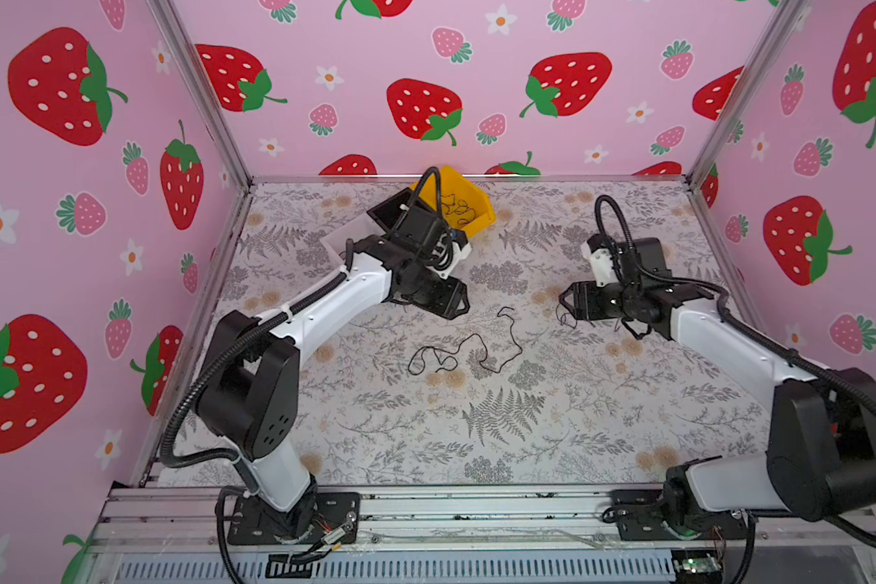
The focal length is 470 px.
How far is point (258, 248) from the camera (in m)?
1.10
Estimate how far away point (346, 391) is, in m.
0.89
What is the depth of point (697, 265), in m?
1.07
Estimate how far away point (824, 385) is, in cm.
46.9
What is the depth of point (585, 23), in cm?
95.3
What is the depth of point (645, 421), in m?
0.85
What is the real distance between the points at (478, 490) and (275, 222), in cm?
74.0
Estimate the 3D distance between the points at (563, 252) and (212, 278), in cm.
81.2
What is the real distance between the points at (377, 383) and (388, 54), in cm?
67.3
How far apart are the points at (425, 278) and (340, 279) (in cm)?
20.4
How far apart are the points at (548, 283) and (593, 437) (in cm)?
32.1
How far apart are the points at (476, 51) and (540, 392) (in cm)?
70.3
